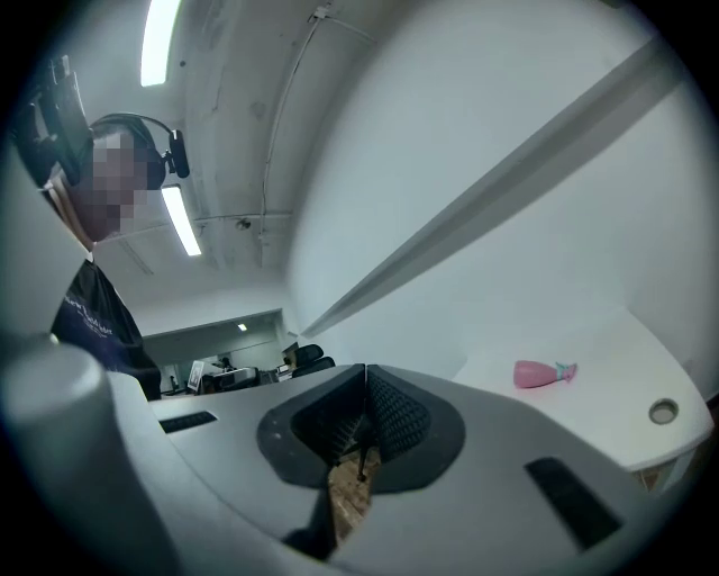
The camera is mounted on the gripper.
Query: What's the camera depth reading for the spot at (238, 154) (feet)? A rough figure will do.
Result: 5 ft
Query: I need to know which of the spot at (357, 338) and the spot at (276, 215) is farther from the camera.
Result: The spot at (276, 215)
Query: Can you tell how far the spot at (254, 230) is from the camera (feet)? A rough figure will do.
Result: 9 ft
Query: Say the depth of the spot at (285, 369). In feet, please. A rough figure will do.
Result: 14 ft
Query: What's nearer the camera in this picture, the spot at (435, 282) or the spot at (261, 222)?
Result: The spot at (435, 282)
